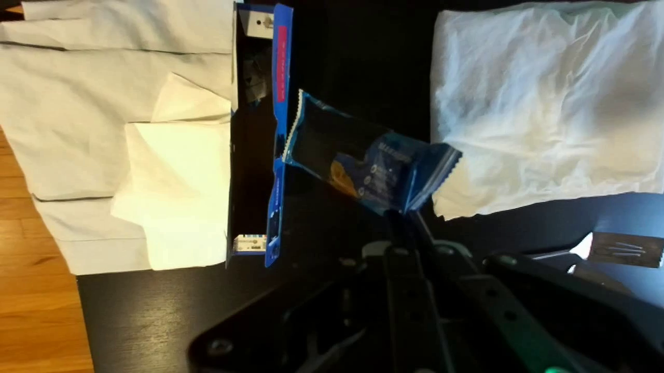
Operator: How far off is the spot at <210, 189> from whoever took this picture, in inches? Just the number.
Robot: 16.1
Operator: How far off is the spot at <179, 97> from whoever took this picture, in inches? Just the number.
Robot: 15.0
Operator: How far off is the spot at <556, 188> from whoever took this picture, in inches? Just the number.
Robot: 20.2
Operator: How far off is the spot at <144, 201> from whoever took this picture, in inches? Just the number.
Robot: 15.8
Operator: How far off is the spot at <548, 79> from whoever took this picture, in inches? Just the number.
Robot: 18.8
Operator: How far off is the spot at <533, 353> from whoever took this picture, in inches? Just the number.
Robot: 2.9
